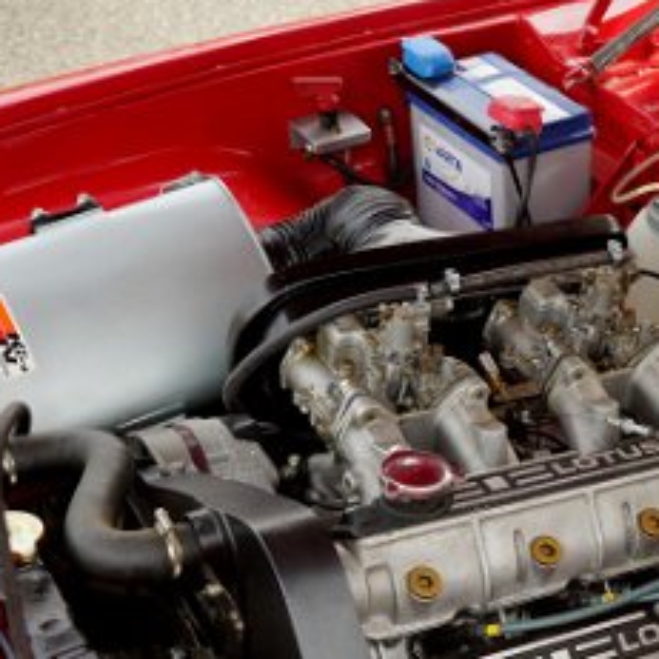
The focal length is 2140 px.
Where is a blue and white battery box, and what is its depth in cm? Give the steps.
Position in the image: (474, 155)
Opposite edges: (409, 109), (589, 186)
Size in the image = √((589 - 409)² + (186 - 109)²) = 196 px
True size ≈ 18.2 cm
Distance = focal length × true size / size in the image = 2140 × 18.2 / 196 = 198.7 cm
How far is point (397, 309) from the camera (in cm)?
163.5
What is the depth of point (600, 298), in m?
1.719
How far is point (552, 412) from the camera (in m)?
1.704
